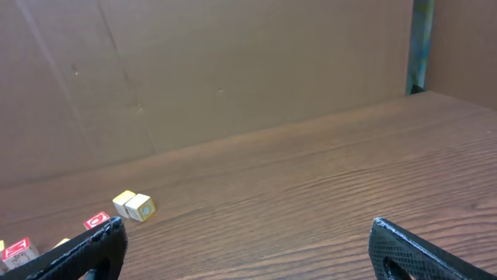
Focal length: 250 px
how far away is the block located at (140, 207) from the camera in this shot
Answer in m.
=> 0.396 m
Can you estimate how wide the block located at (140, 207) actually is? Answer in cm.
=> 4.2 cm
